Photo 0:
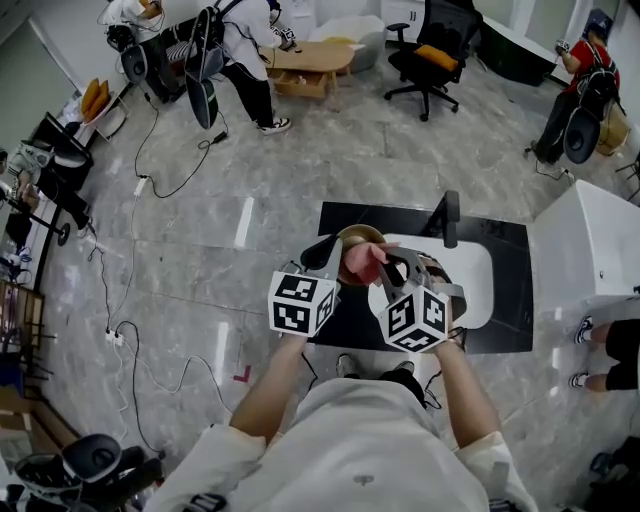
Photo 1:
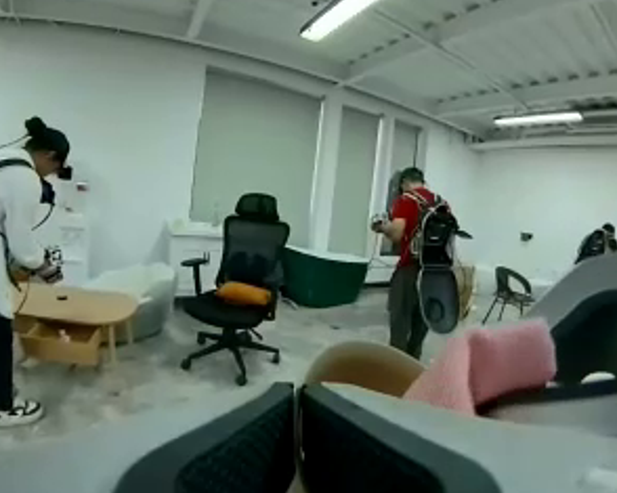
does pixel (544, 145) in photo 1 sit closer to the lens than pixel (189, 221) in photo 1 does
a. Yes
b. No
b. No
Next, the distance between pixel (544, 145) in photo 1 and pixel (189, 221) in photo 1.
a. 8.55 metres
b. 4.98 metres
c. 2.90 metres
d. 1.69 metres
b. 4.98 metres
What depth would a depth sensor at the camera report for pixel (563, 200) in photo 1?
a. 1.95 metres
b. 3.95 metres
b. 3.95 metres
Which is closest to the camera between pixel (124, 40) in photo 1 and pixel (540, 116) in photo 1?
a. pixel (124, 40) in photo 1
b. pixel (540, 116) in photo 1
a. pixel (124, 40) in photo 1
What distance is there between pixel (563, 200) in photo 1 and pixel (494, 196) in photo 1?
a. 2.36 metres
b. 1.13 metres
b. 1.13 metres
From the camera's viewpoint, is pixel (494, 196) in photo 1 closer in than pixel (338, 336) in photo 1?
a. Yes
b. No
b. No
